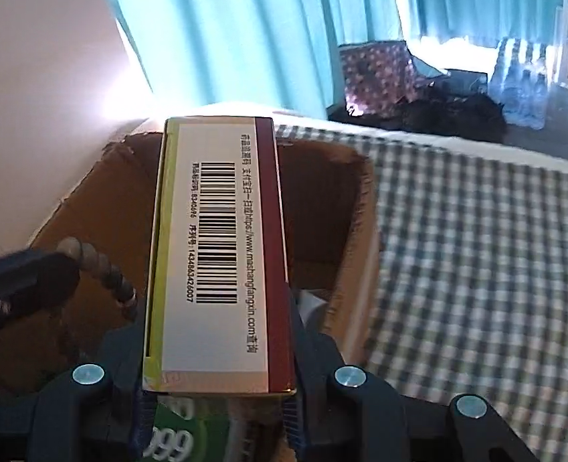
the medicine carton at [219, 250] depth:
9.4 cm
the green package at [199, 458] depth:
19.7 cm
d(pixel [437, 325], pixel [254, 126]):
25.9 cm
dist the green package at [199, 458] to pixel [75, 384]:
15.4 cm
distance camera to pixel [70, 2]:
43.5 cm
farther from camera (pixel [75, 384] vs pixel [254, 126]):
pixel [254, 126]
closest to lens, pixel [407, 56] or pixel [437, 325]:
pixel [437, 325]
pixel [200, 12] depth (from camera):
77.5 cm
